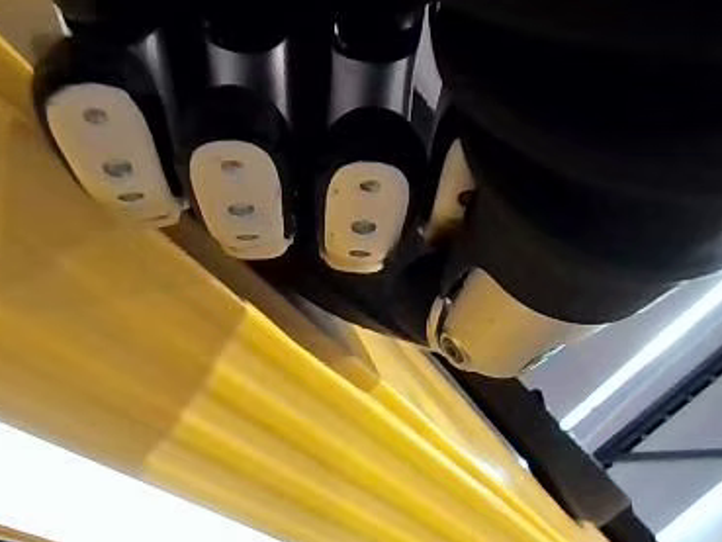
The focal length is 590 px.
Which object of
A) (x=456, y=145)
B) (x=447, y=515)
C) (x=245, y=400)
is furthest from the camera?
(x=447, y=515)

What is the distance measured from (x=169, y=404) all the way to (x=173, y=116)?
0.046m

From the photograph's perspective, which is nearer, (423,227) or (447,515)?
(423,227)

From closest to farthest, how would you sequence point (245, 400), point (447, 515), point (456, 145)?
point (456, 145) → point (245, 400) → point (447, 515)

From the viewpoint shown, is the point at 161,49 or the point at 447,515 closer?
the point at 161,49

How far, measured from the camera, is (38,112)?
0.076 m

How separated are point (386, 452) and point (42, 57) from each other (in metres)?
0.097

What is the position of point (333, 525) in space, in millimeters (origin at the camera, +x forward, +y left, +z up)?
(134, 6, -58)

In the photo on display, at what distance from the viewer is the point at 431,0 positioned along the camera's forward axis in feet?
0.216

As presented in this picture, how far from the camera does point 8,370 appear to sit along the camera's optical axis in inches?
3.31

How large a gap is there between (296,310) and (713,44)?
9.0 cm

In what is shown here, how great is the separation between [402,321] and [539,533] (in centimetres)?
11.8

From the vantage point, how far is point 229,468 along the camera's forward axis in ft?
0.365

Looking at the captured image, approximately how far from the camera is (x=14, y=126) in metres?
0.073

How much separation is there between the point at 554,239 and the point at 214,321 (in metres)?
0.054

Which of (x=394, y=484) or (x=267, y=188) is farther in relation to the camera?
(x=394, y=484)

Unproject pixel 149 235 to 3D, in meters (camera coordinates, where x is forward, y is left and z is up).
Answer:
(0.087, 0.031, 0.005)

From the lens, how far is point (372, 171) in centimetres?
9.2

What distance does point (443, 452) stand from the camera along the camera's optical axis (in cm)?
14.4

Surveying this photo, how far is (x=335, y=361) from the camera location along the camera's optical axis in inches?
4.74

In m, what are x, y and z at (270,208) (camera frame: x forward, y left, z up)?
(0.098, 0.015, 0.010)

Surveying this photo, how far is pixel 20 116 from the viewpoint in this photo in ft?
0.244

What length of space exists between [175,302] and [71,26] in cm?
3.9
